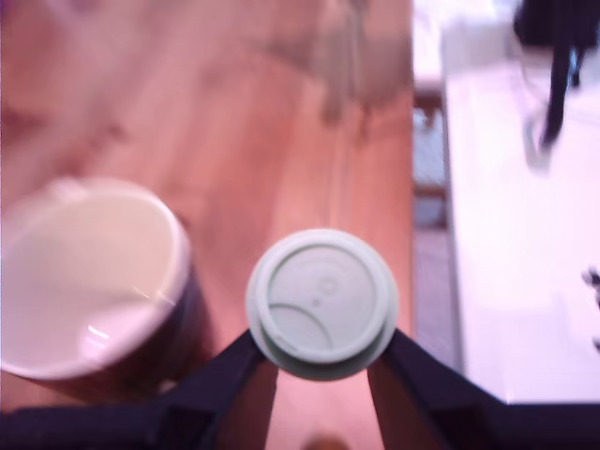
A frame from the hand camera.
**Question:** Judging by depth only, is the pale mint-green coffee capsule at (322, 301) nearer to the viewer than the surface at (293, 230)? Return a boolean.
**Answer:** True

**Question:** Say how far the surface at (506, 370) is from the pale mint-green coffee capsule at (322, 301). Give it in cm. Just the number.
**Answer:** 14.1

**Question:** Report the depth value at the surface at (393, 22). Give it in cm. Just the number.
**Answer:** 39.0

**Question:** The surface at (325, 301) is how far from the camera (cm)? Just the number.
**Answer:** 9.7

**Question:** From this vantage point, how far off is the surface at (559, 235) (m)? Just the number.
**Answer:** 0.230

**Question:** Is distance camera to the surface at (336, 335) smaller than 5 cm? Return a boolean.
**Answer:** False

